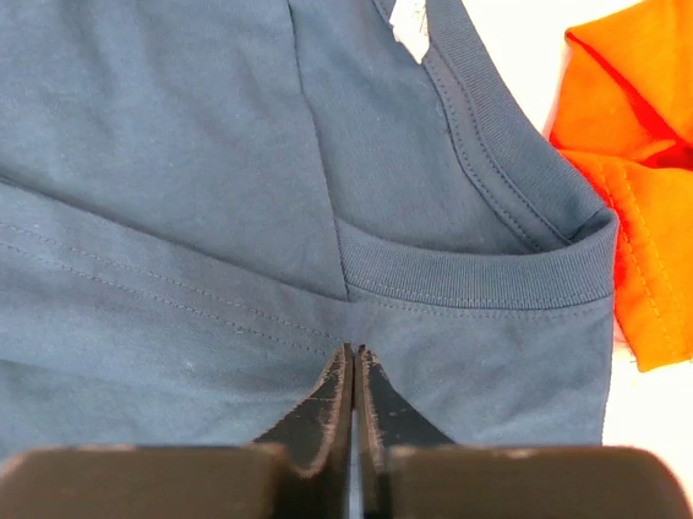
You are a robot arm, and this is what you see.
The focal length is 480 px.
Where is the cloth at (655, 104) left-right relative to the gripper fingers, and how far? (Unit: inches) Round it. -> Right: 4 inches.
